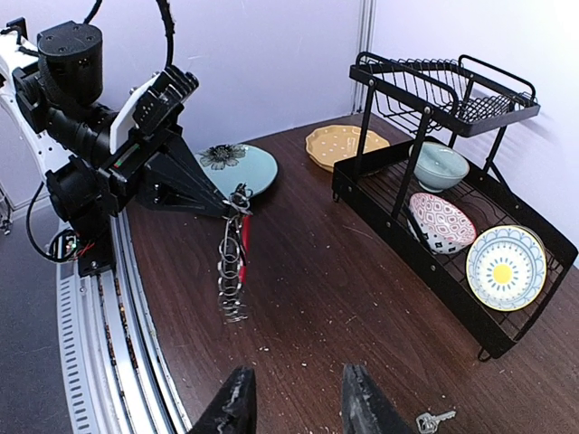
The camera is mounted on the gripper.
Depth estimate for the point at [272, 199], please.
approx. 56.1 cm
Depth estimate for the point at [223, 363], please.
approx. 34.0 cm
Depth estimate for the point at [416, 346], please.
approx. 35.5 cm
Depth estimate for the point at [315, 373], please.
approx. 33.3 cm
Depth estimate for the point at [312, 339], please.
approx. 36.7 cm
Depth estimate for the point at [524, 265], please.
approx. 36.7 cm
